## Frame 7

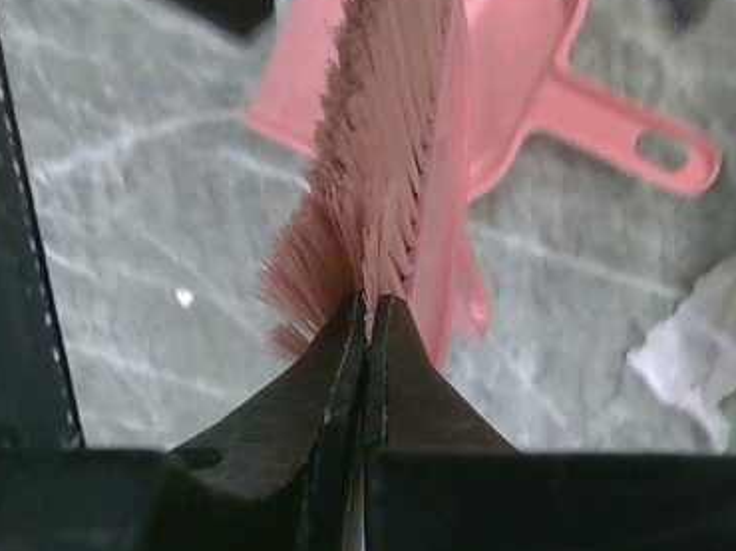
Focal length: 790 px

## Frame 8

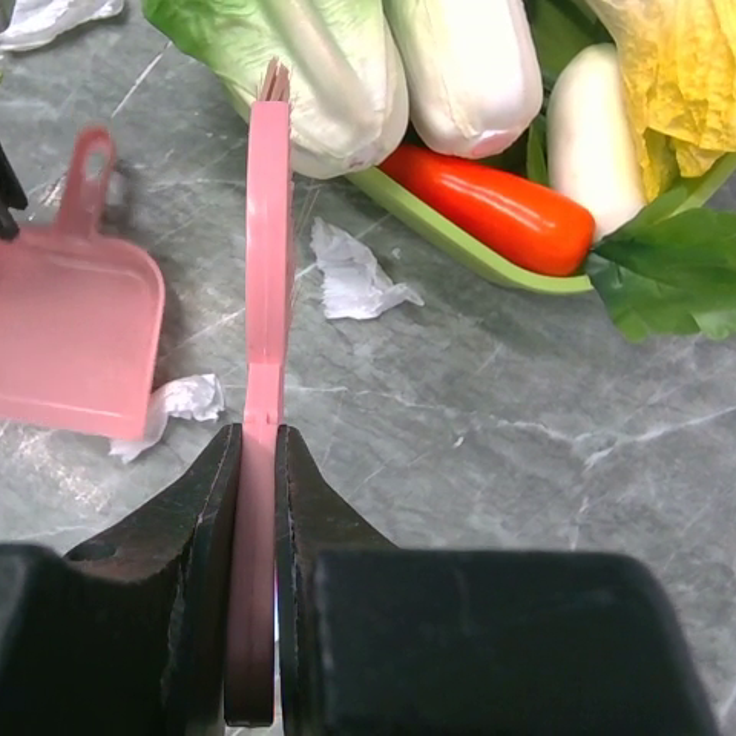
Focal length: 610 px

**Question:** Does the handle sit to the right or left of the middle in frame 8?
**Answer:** left

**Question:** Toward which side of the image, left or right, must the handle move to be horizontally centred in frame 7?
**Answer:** left

